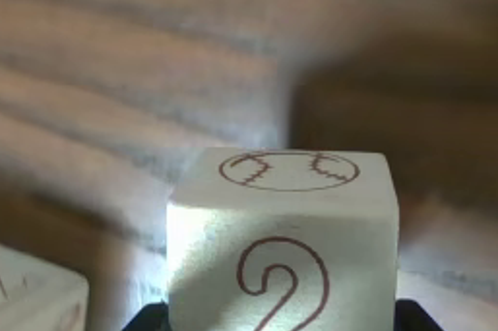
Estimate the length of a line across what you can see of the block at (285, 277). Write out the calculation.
Real span: about 3.1 cm
Opposite edges: (169, 273), (393, 282)
Span in pixels = sqrt((393 - 169)^2 + (282 - 273)^2) = 224 px
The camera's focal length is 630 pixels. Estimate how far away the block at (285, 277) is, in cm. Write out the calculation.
Distance from the camera = focal length * real span / span in pixels = 630 * 3.1 / 224 = 8.7 cm
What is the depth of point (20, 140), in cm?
14.7
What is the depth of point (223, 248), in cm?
8.6
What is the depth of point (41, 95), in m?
0.143
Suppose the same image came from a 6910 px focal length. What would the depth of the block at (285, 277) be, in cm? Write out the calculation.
Distance from the camera = focal length * real span / span in pixels = 6910 * 3.1 / 224 = 95.6 cm
